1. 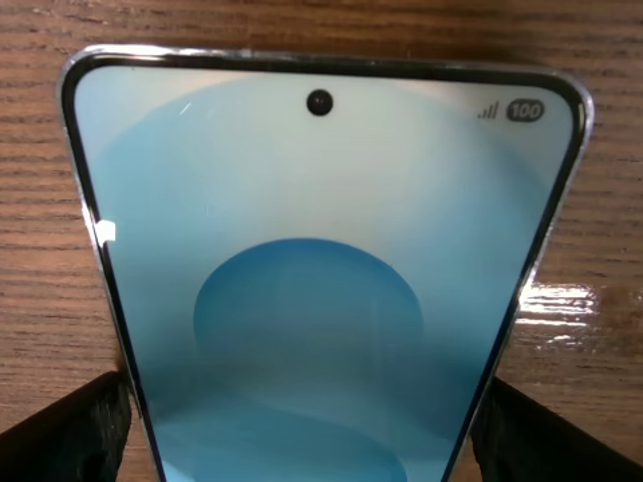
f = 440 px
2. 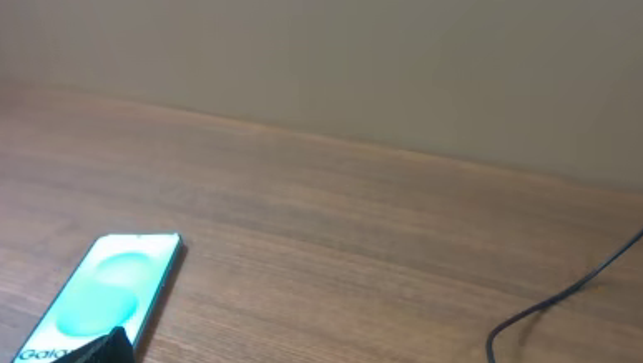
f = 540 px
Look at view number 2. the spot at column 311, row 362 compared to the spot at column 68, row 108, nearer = spot at column 311, row 362
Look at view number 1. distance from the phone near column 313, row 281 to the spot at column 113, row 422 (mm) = 53
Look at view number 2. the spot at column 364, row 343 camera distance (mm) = 359
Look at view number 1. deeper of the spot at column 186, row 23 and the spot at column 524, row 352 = spot at column 524, row 352
